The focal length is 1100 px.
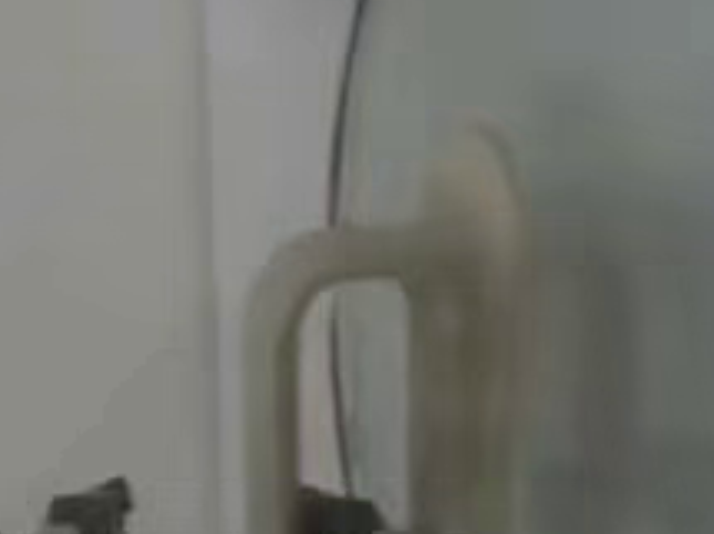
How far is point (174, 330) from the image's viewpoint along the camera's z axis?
21.31 inches

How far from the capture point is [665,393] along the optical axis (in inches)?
7.78

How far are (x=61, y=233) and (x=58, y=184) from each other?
0.025m

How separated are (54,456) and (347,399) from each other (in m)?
0.252

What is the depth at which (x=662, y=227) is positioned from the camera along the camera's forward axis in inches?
7.53

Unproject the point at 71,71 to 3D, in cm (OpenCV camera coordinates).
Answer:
(-13.3, -9.1, 49.1)

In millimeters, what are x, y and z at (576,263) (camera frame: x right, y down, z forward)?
(44, -1, 236)

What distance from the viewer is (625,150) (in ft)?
0.652

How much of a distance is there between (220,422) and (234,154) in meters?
0.150

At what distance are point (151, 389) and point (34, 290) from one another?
7.9cm

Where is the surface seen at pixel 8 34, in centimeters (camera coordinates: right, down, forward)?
(-15.9, -10.6, 47.9)

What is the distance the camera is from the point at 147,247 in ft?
1.724

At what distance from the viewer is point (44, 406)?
0.531 m

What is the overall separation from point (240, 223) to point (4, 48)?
13.7cm

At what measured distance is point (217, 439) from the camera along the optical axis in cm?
56.3

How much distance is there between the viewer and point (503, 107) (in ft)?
0.793

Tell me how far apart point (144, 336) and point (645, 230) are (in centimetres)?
37.8

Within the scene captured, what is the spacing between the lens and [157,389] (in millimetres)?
547
